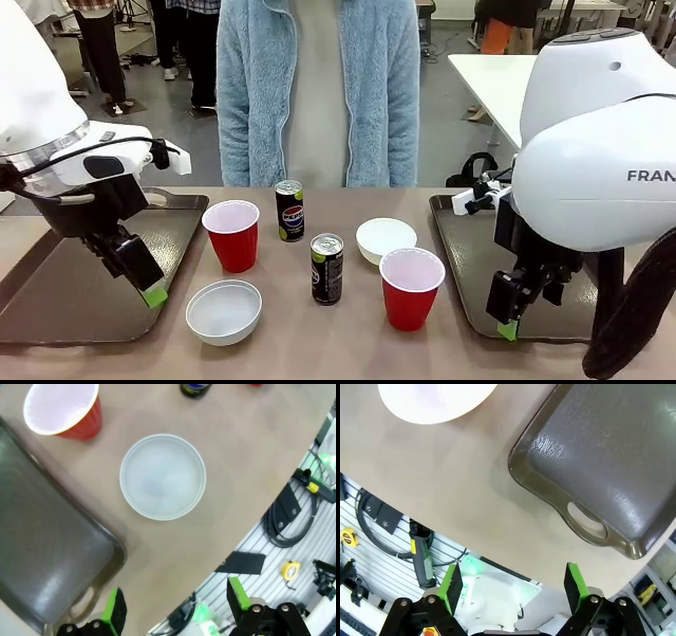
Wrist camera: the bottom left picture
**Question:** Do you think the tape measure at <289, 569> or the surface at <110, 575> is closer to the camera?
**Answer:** From the camera's viewpoint, the closer of the tape measure at <289, 569> and the surface at <110, 575> is the surface at <110, 575>.

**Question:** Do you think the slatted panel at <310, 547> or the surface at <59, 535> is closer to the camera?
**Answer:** From the camera's viewpoint, the closer of the slatted panel at <310, 547> and the surface at <59, 535> is the surface at <59, 535>.

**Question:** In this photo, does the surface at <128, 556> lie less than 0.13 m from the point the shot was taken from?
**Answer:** Nope

